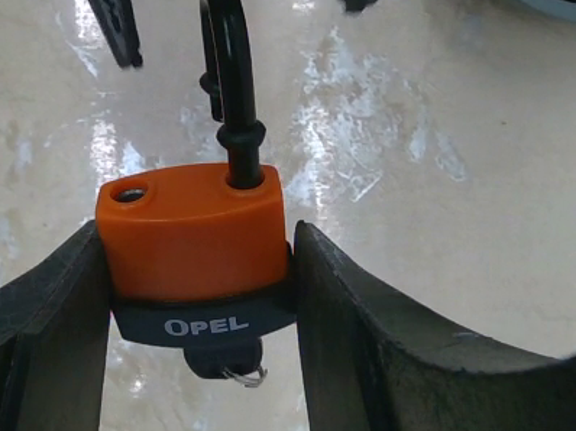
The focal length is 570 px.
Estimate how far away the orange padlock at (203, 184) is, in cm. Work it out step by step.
Real size ≈ 4.1 cm
Edge pixels: (97, 205), (275, 171)
Size in pixels = √((275 − 97)² + (205 − 171)²) = 181 px
Distance from the camera = focal length × real size / size in pixels = 570 × 4.1 / 181 = 12.9 cm
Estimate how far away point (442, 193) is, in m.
0.333
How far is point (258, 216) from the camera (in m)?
0.125
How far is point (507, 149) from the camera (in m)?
0.329
